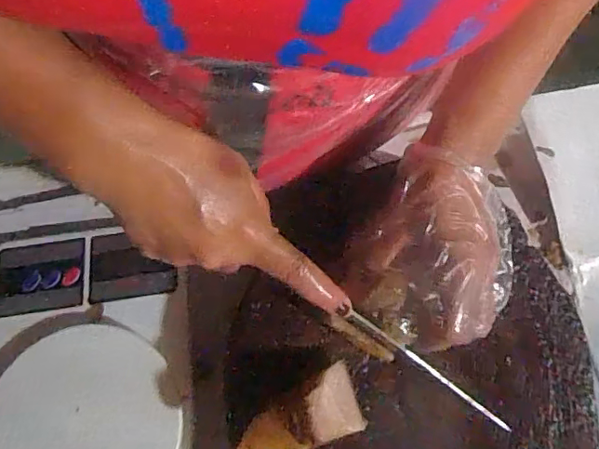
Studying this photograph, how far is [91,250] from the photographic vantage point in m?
0.426

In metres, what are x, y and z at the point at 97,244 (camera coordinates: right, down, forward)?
(-0.163, 0.012, 0.426)

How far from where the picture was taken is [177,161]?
0.272m

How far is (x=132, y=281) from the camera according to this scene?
0.422 meters

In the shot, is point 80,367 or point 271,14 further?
point 80,367

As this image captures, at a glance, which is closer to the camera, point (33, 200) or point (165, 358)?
point (165, 358)

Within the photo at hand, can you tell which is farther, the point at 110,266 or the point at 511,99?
the point at 110,266

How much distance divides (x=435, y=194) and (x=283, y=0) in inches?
7.39

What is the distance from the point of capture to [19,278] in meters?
0.418

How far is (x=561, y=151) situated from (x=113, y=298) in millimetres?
393

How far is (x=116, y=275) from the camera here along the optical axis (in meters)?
0.423

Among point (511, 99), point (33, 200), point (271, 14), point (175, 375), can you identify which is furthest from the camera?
point (33, 200)

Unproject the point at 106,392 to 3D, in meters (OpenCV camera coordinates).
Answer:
(-0.139, 0.118, 0.397)

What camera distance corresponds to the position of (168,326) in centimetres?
41.2

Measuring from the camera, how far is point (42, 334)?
405 millimetres

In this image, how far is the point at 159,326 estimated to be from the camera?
413 mm

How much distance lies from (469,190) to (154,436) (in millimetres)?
273

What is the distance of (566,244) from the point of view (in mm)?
444

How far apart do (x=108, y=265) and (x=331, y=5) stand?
32.3 cm

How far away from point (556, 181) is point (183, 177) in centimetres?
33.0

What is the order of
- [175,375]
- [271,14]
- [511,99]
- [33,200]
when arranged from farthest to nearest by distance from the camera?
[33,200], [175,375], [511,99], [271,14]

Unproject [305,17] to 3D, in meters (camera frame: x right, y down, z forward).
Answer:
(0.002, -0.072, 0.171)

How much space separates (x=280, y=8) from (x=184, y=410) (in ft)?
1.025
